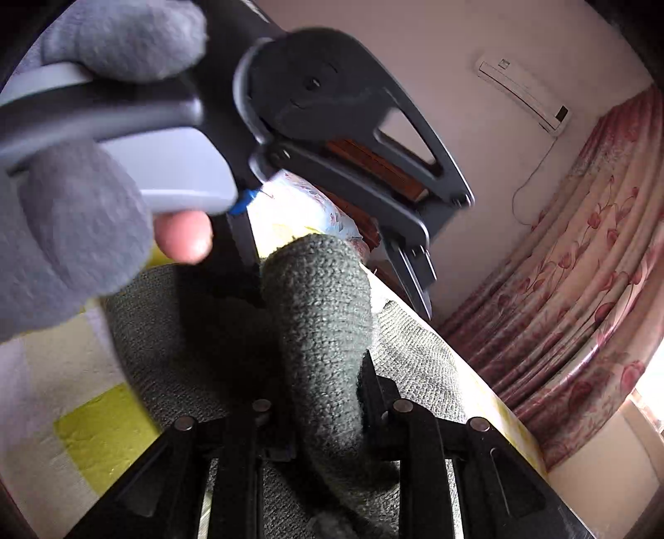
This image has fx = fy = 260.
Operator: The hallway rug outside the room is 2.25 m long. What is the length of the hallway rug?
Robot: 2.25 m
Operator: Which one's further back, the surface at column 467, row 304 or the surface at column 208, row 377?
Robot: surface at column 467, row 304
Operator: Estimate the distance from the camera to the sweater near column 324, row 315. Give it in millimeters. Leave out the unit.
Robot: 83
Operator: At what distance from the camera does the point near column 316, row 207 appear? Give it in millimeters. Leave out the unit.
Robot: 1024
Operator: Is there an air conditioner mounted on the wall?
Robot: Yes, there is
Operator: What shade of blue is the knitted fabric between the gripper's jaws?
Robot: Grey
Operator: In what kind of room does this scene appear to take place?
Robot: Bedroom
